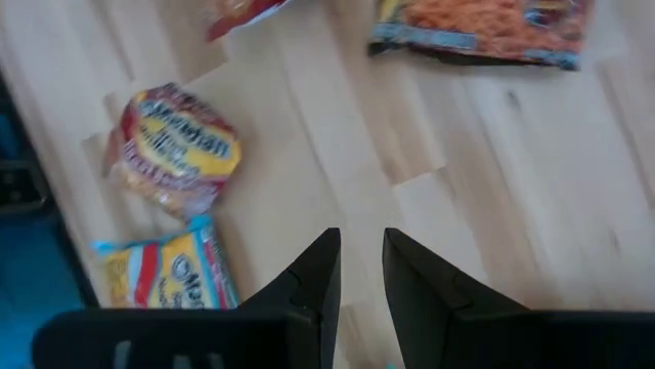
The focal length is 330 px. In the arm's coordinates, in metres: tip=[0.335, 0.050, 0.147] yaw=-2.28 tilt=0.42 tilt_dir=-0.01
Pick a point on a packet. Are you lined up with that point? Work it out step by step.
Packet: at (167, 272)
Spot straight below the gripper: (401, 202)
Offset right in the image ≈ -0.186 m
Offset up in the image ≈ -0.058 m
Image right, in the arm's axes = (cos(yaw), sin(yaw)) = (cos(-2.28), sin(-2.28)) = (-0.651, -0.759)
Image up, in the arm's axes = (-sin(yaw), cos(yaw)) = (0.759, -0.651)
Move = offset right · image right + offset up · image up = -0.186 · (-0.651, -0.759) + (-0.058) · (0.759, -0.651) = (0.077, 0.179) m
New position = tip + move = (0.335, 0.050) + (0.077, 0.179) = (0.412, 0.229) m
Length of the move = √(0.077² + 0.179²) = 0.195 m
Lined up (within 0.02 m)? 0.195 ≥ 0.02, so no
